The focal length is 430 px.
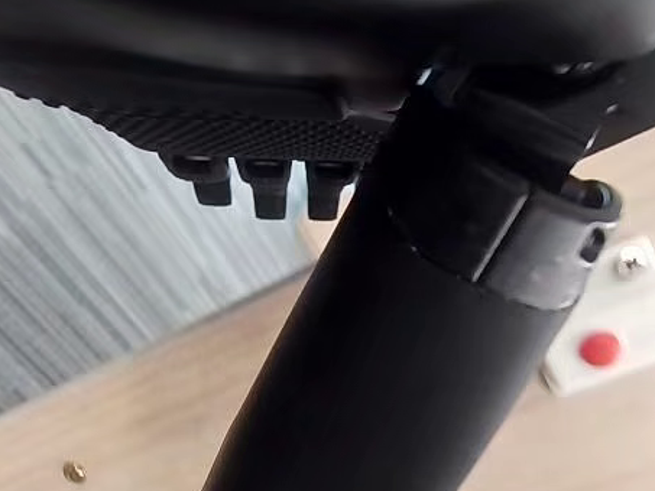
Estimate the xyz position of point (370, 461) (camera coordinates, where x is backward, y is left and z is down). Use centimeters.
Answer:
(-5.2, -0.5, 2.7)

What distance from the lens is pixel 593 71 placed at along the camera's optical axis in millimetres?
49

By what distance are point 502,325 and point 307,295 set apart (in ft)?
0.083

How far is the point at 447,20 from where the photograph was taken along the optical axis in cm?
4.0

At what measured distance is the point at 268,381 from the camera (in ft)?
0.195

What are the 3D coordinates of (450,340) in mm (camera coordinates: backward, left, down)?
(-49, -14, 11)

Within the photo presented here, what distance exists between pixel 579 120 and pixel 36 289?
1122mm

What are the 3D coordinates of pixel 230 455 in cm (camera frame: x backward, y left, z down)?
(-6.1, 1.4, 3.1)

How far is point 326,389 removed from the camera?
2.05 inches

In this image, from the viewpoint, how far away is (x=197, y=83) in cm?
4.7

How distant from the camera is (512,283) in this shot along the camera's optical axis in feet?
0.161

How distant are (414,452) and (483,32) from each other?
0.047 metres

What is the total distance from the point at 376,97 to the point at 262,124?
0.021 metres

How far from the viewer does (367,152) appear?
75 millimetres

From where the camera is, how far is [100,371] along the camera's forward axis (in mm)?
165

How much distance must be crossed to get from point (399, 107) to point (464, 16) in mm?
15

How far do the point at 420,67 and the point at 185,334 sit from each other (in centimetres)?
13.4

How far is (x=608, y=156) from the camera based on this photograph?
0.366 feet
